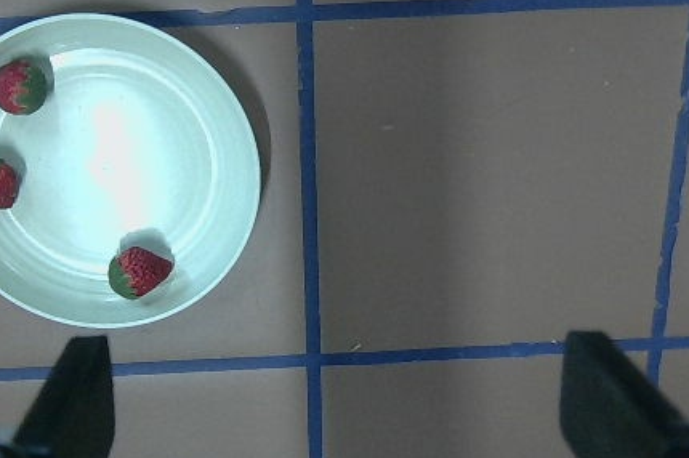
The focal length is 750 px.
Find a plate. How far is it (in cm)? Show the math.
Pixel: (141, 136)
Endpoints: (42, 316), (146, 26)
Apparent size = sqrt((146 - 42)^2 + (316 - 26)^2) = 308 px
Real size ≈ 19.6 cm
Depth = focal length * real size / apparent size = 750 * 19.6 / 308 = 47.7 cm
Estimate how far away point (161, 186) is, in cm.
47.2
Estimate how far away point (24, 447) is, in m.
0.107
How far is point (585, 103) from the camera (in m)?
0.468
